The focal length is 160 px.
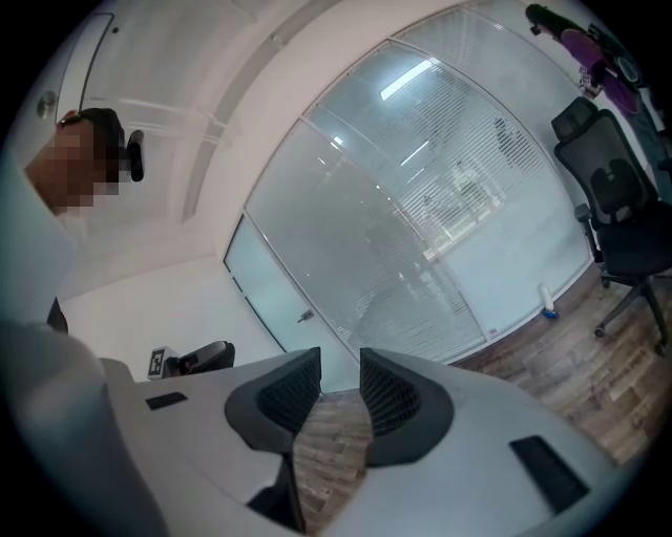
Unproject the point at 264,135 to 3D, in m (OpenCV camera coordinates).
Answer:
(-0.697, -1.245, 1.122)

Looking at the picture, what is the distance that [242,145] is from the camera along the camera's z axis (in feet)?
4.120

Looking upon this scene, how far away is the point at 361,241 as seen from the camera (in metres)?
1.038

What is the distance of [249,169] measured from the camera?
1.279 meters

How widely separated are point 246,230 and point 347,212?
46.12 inches

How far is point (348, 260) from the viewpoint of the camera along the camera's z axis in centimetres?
111.5

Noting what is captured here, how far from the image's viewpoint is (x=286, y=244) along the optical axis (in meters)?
1.313

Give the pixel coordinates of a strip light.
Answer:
(407, 76)

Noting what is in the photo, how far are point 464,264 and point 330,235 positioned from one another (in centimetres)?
89.6

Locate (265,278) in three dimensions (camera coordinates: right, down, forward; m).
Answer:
(-0.777, 0.088, 1.566)

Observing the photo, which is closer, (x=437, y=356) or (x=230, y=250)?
(x=437, y=356)

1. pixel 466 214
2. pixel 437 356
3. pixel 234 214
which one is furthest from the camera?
pixel 234 214

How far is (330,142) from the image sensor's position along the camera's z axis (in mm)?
926

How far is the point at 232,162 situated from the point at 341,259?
166.6 cm

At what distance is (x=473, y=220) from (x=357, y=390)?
1754 mm

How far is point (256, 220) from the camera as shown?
1400 millimetres

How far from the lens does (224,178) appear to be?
4.818ft

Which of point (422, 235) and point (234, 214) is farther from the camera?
point (234, 214)
